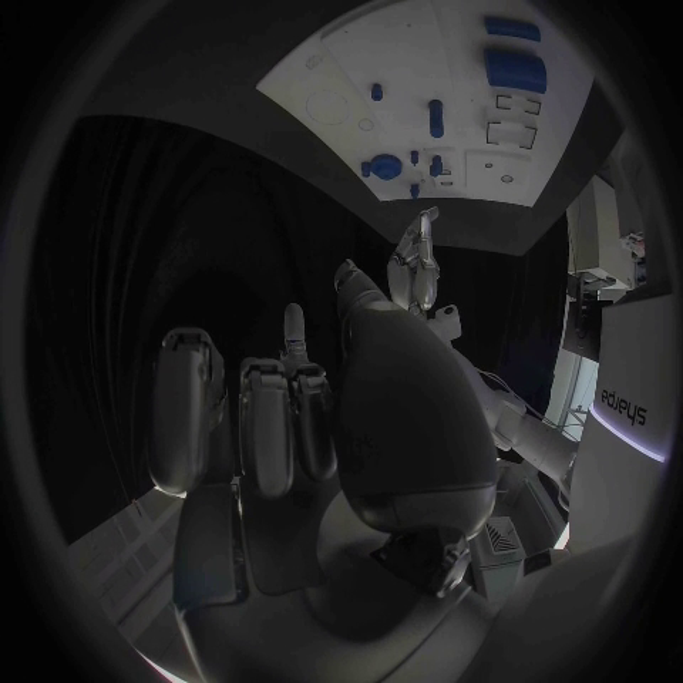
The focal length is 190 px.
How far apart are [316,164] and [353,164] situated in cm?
7.9

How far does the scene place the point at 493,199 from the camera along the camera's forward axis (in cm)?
29.8

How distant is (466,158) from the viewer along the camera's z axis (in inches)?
8.69

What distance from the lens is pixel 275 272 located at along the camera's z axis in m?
0.702

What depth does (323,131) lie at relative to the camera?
24.2cm

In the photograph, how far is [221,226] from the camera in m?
0.566

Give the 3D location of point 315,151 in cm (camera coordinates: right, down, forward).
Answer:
(-4.2, -28.9, 29.8)

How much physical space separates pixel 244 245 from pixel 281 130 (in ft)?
1.538

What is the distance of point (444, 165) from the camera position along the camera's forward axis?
0.839ft

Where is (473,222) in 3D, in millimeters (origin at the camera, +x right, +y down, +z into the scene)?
(401, -277, 440)

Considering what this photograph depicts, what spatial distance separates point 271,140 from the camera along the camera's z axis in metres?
0.263

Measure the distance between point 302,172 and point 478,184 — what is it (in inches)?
14.96

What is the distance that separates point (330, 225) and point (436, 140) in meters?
0.603

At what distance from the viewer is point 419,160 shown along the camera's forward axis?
0.271 meters

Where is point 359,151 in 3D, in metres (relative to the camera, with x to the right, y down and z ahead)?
(0.040, -0.275, 0.283)

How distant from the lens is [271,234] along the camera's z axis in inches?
27.19

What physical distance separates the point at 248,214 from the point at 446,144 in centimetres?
67.0

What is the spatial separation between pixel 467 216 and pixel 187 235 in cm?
83.9
